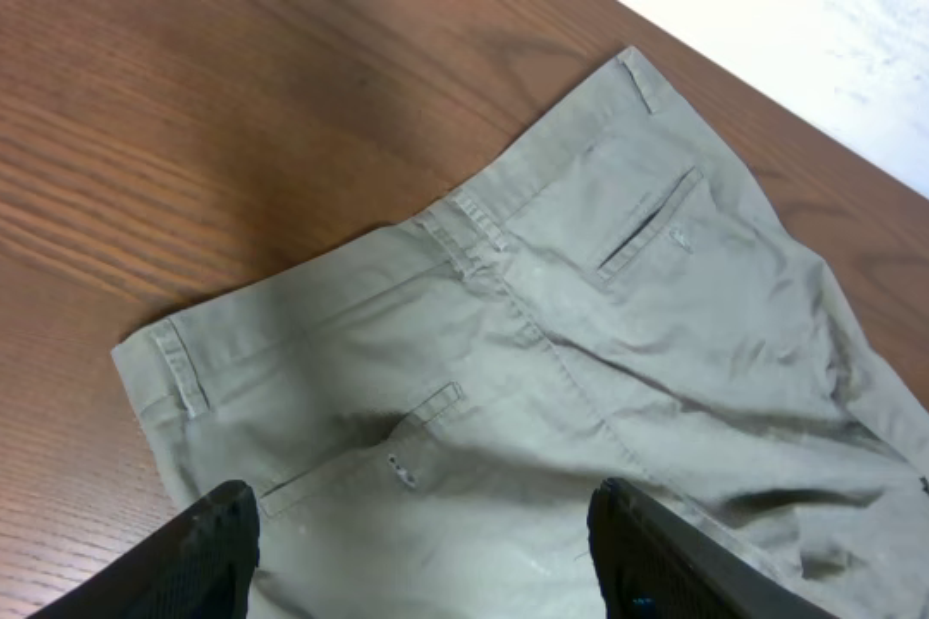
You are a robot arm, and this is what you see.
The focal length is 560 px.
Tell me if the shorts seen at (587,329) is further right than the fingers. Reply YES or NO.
YES.
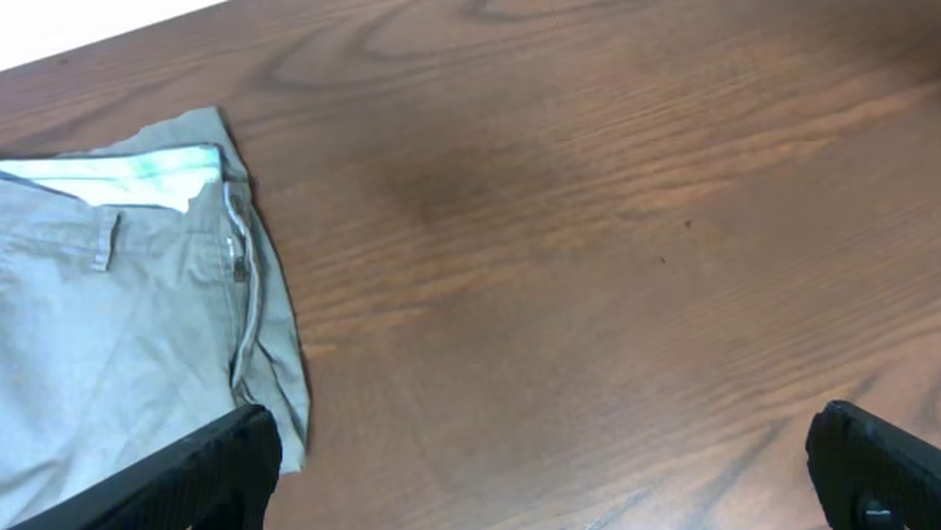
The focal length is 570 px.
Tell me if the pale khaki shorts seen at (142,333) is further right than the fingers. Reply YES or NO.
NO.
